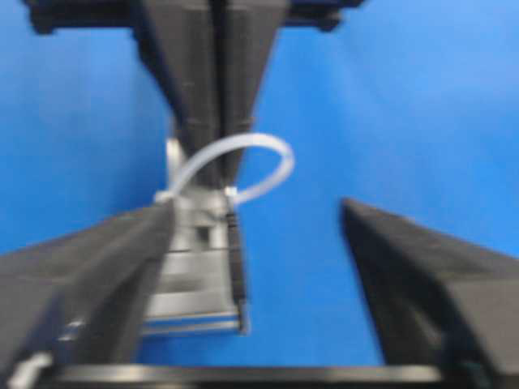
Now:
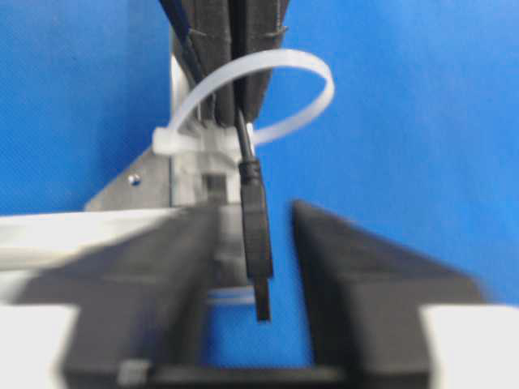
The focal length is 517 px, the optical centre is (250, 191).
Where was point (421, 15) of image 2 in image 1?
[361, 105]
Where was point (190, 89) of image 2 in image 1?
[183, 162]
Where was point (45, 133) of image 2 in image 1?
[65, 201]
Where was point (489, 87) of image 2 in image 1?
[416, 158]
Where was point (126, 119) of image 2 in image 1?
[129, 189]
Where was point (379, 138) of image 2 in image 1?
[331, 200]
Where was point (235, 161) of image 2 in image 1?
[219, 215]
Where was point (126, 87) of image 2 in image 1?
[130, 164]
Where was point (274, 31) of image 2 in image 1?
[244, 120]
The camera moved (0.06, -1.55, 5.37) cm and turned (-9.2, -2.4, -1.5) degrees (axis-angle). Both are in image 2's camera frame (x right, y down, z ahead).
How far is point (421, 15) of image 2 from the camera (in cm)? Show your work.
Match in image 1: (361, 105)
Lens distortion: small
With the camera's turn undone = (361, 105) rotated by (9.2, 2.4, 1.5) degrees = (392, 19)
Parallax in x = 392 − 421 = -29 px
Pixels from centre = 392 − 250 = 142 px
Depth = (focal length × move right − pixels from centre × move ahead) ÷ parallax = (517 × 0.06 − 142 × 5.37) ÷ (-29) = (31.02 − 762.54) ÷ (-29) = -731.52 ÷ (-29) = 25.2 cm
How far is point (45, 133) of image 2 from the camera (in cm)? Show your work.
Match in image 1: (65, 201)
Lens distortion: small
With the camera's turn undone = (65, 201) rotated by (9.2, 2.4, 1.5) degrees = (88, 113)
Parallax in x = 88 − 45 = 43 px
Pixels from centre = 88 − 250 = -162 px
Depth = (focal length × move right − pixels from centre × move ahead) ÷ parallax = (517 × 0.06 − (-162) × 5.37) ÷ 43 = (31.02 − (-869.94)) ÷ 43 = 900.96 ÷ 43 = 21.0 cm
